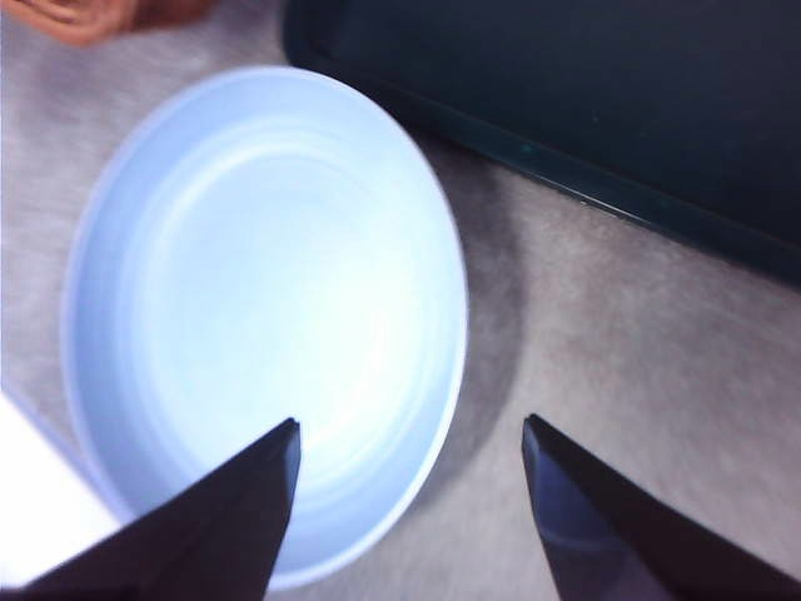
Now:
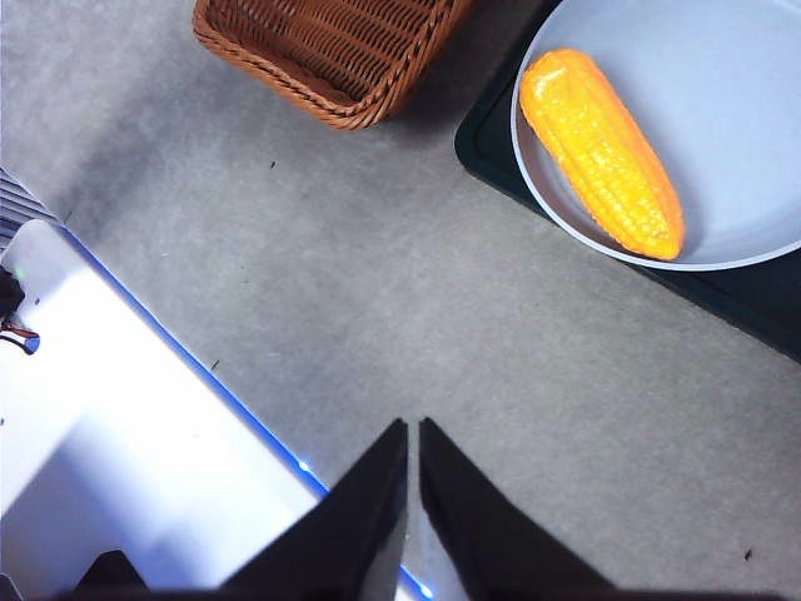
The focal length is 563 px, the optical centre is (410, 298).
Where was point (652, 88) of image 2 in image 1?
out of view
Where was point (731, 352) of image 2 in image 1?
[736, 315]
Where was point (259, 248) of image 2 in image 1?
[69, 243]
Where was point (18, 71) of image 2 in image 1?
out of view
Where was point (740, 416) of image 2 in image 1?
[761, 425]
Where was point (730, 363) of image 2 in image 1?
[736, 335]
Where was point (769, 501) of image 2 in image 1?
out of view
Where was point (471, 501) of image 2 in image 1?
on the gripper
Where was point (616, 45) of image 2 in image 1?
out of view
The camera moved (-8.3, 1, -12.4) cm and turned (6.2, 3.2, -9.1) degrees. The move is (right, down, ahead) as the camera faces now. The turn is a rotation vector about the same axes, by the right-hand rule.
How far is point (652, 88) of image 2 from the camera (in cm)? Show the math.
In image 1: out of view, so can't triangulate
Depth by eye: about 33.5 cm
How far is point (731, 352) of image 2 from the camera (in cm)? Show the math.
In image 1: (736, 315)
Lens distortion: small
Corrected for the turn = (736, 315) rotated by (-6.2, -3.2, 9.1) degrees = (688, 423)
Shift in y = 423 - 352 = 71 px
Pixels from centre = 423 - 298 = 125 px
Depth = (focal length * move down - pixels from centre * move ahead) / shift = (563 * 1 - 125 * (-12.4)) / 71 = (563 - (-1550)) / 71 = 2113 / 71 = 29.8 cm
